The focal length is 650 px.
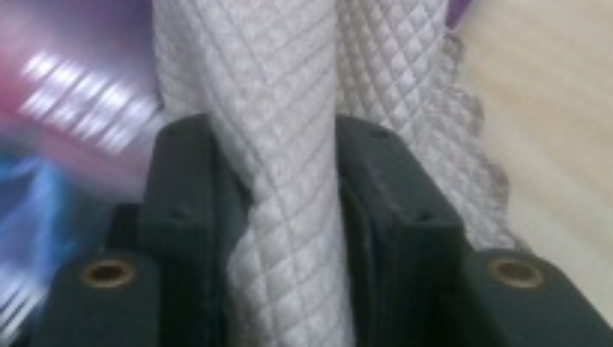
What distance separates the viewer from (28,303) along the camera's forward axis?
0.103 metres

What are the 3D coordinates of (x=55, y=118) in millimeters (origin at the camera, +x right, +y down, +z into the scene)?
(-46, -10, 114)

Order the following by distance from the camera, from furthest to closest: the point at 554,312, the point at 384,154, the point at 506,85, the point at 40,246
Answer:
the point at 506,85, the point at 40,246, the point at 384,154, the point at 554,312

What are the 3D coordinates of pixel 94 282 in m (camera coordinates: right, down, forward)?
(-0.021, 0.011, 0.064)

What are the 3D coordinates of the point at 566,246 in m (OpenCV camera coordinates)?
(0.048, 0.013, 0.132)

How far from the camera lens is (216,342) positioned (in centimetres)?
7.5

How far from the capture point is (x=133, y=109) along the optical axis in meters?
0.116

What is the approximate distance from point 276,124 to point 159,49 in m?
0.039

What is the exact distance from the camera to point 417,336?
0.076m

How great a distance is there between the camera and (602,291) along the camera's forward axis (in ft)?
0.429

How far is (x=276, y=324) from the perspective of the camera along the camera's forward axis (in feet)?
0.238

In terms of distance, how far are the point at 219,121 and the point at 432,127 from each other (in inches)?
1.59

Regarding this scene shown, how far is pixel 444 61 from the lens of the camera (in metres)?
0.114

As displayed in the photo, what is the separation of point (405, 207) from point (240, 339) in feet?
0.077

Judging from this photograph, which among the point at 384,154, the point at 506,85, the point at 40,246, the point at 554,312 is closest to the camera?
the point at 554,312

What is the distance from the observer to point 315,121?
8.3 centimetres

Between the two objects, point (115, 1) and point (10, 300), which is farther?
point (115, 1)

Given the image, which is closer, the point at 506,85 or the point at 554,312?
the point at 554,312

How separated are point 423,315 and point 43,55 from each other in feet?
0.277

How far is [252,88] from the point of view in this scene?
3.16 inches

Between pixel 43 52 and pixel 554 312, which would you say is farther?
pixel 43 52

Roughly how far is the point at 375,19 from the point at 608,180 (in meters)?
0.065
